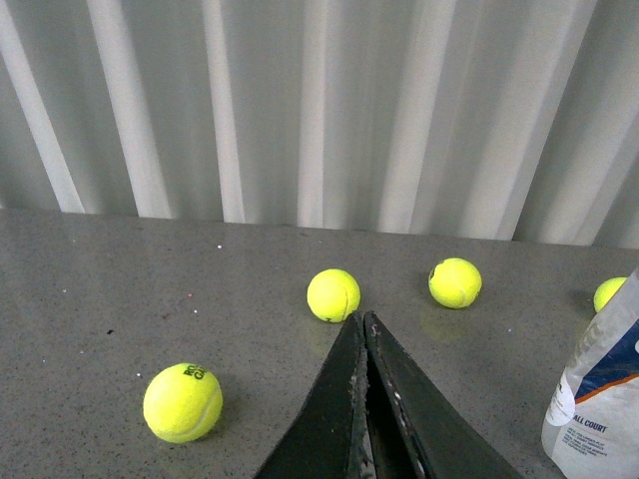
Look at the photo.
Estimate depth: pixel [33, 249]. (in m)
0.628 metres.
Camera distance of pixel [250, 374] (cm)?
44.1 centimetres.
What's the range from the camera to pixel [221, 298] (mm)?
550 millimetres.
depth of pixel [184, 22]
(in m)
0.577 metres.
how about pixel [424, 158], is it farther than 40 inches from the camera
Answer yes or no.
No.
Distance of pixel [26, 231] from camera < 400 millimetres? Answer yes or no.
No.
